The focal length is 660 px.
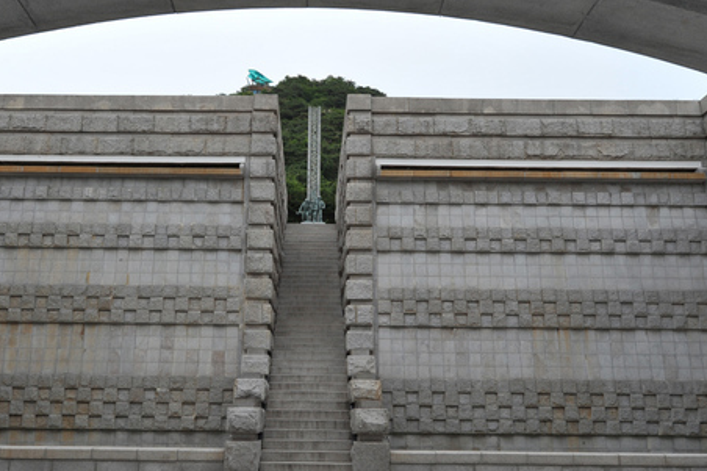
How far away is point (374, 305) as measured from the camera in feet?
47.4

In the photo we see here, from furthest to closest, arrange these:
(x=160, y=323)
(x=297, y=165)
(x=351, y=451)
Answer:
(x=297, y=165) → (x=160, y=323) → (x=351, y=451)

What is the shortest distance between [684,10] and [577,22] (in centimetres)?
73

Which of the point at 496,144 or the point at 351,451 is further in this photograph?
the point at 496,144

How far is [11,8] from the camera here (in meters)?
4.84

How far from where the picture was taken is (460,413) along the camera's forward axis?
45.2ft

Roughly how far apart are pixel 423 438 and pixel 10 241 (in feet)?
32.6

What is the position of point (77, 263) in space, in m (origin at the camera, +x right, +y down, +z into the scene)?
(-6.14, 0.63, 14.23)

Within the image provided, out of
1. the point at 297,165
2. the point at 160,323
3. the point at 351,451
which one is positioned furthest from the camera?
the point at 297,165

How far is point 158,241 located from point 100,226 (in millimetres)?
1374

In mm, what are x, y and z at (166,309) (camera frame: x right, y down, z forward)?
(-4058, 1595, 14002)

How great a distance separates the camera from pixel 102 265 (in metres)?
14.3

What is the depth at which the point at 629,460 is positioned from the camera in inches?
440

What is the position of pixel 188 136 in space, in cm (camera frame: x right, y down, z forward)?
(-387, -230, 1516)

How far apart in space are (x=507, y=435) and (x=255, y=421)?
549 centimetres

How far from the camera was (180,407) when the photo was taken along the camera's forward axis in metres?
13.4

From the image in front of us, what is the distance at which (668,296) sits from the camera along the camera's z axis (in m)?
14.8

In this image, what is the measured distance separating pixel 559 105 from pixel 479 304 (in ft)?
17.1

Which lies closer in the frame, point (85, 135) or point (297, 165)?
point (85, 135)

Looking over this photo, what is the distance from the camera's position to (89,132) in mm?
15018

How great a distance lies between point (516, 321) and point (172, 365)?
24.5 feet

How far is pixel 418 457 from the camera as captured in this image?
36.7 ft

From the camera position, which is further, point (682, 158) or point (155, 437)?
point (682, 158)
